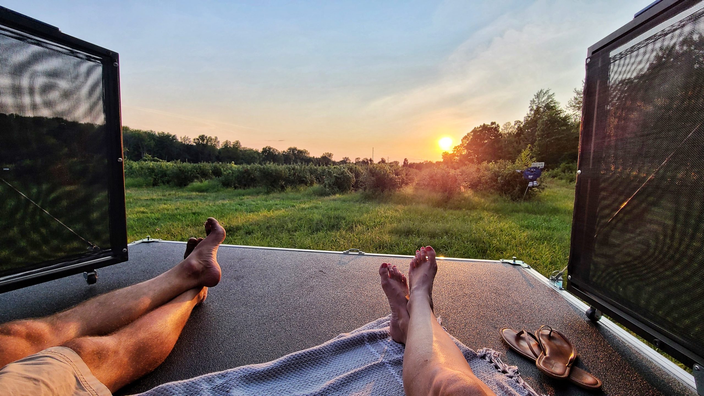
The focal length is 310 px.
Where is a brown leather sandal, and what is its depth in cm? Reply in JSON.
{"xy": [533, 353], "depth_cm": 62.0}
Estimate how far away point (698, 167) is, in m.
0.53
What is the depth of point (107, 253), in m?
0.79
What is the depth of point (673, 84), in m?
0.56
